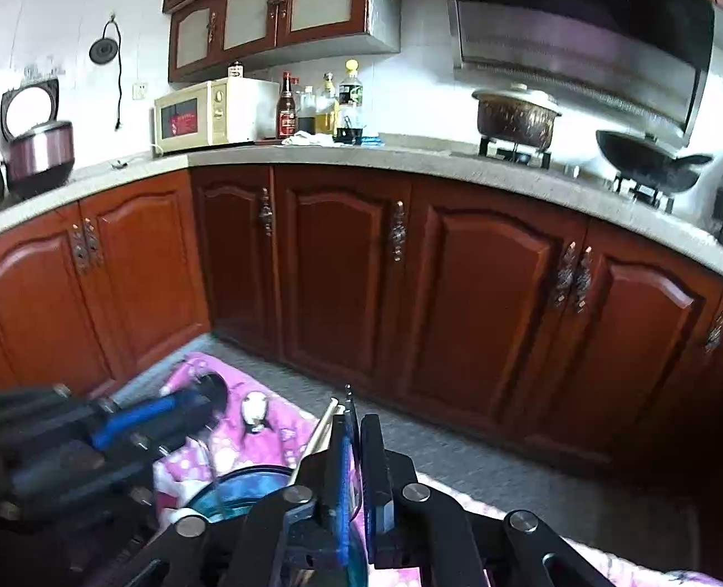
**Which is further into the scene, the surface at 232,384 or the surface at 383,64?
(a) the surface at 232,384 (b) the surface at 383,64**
b

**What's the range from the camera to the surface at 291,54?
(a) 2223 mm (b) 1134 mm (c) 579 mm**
b

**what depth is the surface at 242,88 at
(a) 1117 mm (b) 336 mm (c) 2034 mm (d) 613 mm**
a

